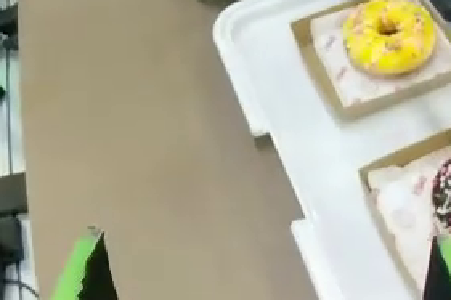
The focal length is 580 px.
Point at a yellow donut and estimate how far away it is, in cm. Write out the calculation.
Pixel: (389, 34)
Endpoints: (345, 36), (435, 36)
Size in the image = 435 − 345 = 90 px
Real size ≈ 9.1 cm
Depth = focal length × real size / size in the image = 580 × 9.1 / 90 = 58.6 cm
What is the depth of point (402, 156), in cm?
49.1
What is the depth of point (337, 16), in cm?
61.0
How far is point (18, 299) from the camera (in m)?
0.665
